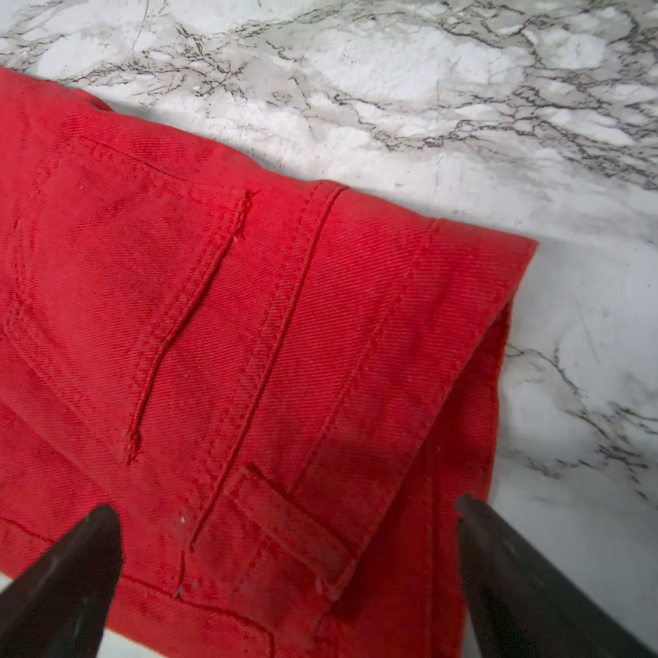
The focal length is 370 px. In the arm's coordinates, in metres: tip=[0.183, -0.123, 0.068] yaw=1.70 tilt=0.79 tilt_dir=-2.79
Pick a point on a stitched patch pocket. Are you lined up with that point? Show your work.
Stitched patch pocket: at (126, 234)
Where the gripper would land if lowered straight down: (312, 506)
Gap right in the picture ≈ -0.086 m
Gap up in the picture ≈ 0.108 m
Picture right, in the arm's axes = (cos(yaw), sin(yaw)) = (cos(1.70), sin(1.70)) = (-0.129, 0.992)
Picture up, in the arm's axes = (-sin(yaw), cos(yaw)) = (-0.992, -0.129)
Move = gap right × picture right + gap up × picture up = -0.086 × (-0.129, 0.992) + 0.108 × (-0.992, -0.129) = (-0.096, -0.099) m
New position = tip + move = (0.183, -0.123) + (-0.096, -0.099) = (0.087, -0.222) m
Length of the move = √((-0.096)² + (-0.099)²) = 0.138 m
Lined up (within 0.02 m)? 0.138 ≥ 0.02, so no
